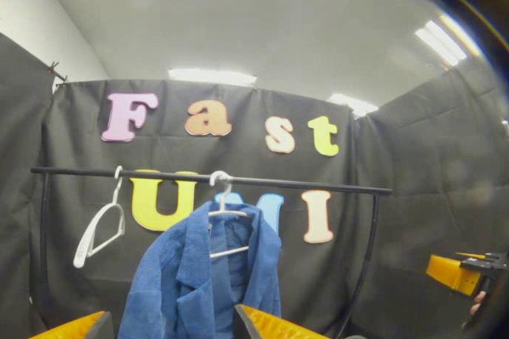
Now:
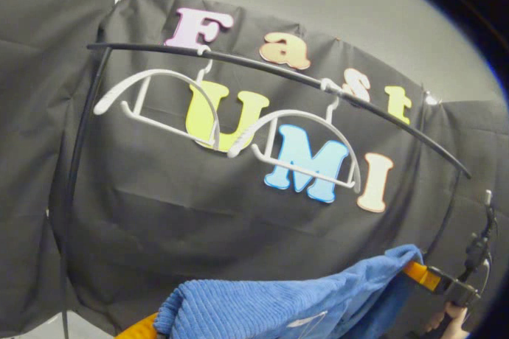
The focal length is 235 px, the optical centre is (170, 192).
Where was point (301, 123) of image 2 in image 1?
[231, 187]
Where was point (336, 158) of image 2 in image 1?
[274, 206]
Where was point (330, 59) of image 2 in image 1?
[250, 113]
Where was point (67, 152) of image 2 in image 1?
[36, 251]
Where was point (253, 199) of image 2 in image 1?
hidden
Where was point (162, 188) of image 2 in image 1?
[123, 269]
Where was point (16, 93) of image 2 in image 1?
out of view
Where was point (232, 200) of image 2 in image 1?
hidden
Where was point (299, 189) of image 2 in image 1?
hidden
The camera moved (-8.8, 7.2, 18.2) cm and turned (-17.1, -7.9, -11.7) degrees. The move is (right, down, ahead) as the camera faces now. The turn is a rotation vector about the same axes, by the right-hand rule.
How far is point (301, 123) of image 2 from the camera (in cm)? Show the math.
In image 1: (231, 187)
Lens distortion: too large to triangulate
Estimated depth ~ 94.0 cm
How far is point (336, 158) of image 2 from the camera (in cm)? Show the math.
In image 1: (274, 206)
Lens distortion: too large to triangulate
Estimated depth ~ 93.7 cm
